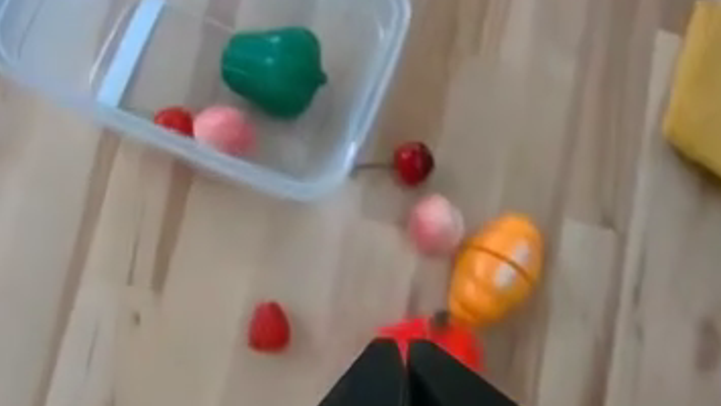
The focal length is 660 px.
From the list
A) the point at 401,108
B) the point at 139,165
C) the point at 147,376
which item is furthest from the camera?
the point at 401,108

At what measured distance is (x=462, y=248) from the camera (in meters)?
0.387

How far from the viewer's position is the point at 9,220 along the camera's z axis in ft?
1.136

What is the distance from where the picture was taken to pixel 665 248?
0.414m

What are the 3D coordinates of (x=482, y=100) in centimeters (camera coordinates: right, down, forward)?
(7.5, -6.2, 41.3)

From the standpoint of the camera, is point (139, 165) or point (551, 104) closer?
point (139, 165)

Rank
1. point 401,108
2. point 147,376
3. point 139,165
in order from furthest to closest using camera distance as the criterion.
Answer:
point 401,108 → point 139,165 → point 147,376

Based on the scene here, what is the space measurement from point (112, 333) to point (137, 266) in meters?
0.038

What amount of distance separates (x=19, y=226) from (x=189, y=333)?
4.20 inches

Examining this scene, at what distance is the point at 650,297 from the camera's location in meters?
0.405

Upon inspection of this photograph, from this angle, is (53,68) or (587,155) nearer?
(53,68)

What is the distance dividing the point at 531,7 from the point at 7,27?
304 millimetres

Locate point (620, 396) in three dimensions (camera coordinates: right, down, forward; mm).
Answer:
(156, 117, 387)

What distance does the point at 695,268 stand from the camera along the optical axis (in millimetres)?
415

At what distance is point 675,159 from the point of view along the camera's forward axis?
429mm

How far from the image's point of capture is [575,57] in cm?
43.2

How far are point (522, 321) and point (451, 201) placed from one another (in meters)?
0.082

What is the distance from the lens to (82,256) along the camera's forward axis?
1.142ft

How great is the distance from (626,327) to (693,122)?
0.136 metres

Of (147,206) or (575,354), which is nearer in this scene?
(147,206)

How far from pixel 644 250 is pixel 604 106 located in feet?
0.313

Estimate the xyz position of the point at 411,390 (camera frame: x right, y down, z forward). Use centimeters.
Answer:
(0.7, 2.6, 8.8)

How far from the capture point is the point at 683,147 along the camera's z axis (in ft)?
1.364
